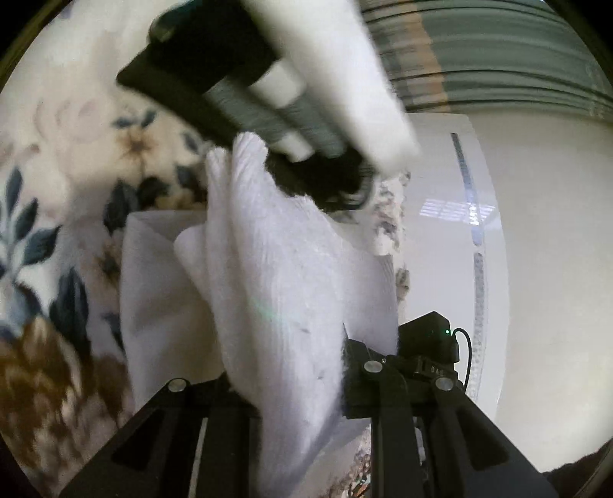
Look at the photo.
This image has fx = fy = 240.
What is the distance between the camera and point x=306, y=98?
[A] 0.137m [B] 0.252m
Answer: [A] 0.137m
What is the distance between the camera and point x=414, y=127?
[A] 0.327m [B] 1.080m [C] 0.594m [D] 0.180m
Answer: [B] 1.080m
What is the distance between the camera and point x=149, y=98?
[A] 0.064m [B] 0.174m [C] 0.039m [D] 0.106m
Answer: [D] 0.106m
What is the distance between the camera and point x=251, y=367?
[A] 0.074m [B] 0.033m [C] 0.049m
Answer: [A] 0.074m
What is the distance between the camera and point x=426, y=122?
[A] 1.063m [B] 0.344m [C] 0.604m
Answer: [A] 1.063m
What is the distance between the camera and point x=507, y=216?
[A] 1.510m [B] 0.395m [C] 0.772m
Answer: [C] 0.772m
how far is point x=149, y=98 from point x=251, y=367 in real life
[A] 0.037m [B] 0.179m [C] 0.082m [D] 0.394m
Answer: [B] 0.179m
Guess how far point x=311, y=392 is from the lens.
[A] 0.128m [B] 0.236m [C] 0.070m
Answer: [C] 0.070m
